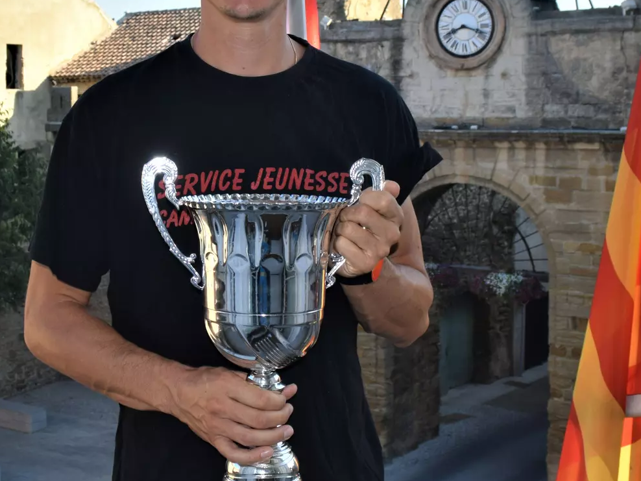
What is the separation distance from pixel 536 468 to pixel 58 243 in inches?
596

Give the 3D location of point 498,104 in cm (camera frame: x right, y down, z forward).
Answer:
(263, -202, 1469)

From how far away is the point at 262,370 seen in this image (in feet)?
6.37

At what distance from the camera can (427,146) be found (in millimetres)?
2374

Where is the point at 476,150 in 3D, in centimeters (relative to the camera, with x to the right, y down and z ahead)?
(232, -135, 1486)

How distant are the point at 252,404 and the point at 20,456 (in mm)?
15616

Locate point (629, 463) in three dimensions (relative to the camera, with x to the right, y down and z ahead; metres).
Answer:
(1.54, 1.11, 5.14)

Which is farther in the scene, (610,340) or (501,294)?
(501,294)

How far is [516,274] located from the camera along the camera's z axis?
1723cm

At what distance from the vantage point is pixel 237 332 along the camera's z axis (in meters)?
1.91

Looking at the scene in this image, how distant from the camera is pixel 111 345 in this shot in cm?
198

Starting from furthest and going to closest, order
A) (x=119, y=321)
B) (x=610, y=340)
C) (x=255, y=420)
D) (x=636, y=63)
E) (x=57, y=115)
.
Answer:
1. (x=57, y=115)
2. (x=636, y=63)
3. (x=610, y=340)
4. (x=119, y=321)
5. (x=255, y=420)

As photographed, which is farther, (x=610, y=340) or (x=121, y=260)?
(x=610, y=340)

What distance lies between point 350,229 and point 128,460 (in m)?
0.67

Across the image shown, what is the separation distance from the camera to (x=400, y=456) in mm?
16810

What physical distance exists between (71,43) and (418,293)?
21.2m

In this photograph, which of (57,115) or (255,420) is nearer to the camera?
(255,420)

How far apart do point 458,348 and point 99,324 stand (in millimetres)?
19936

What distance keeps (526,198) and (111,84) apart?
12931 millimetres

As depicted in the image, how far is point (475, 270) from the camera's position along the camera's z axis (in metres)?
17.1

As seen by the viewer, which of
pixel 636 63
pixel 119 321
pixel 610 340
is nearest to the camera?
pixel 119 321

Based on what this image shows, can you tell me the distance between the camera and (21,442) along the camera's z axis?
1700cm

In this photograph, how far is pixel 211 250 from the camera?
195cm
